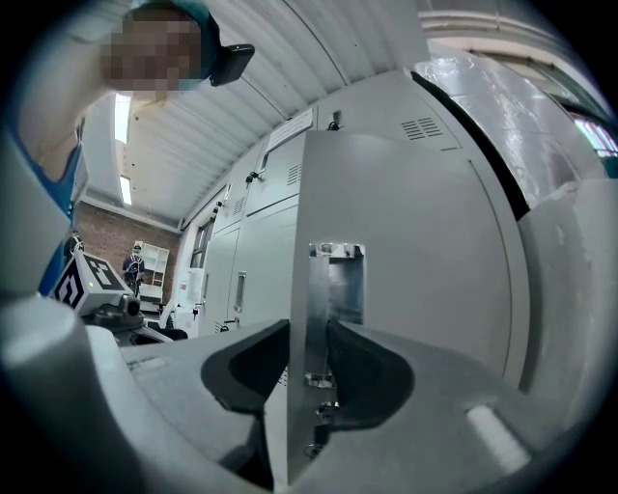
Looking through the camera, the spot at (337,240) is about 0.12 m away.
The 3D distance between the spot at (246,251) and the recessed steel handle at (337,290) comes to 0.34 m.
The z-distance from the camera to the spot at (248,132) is 1.48 m.
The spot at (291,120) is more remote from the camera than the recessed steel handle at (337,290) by 0.38 m.
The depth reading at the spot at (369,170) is 0.13 m.
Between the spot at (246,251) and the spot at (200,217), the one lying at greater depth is the spot at (200,217).
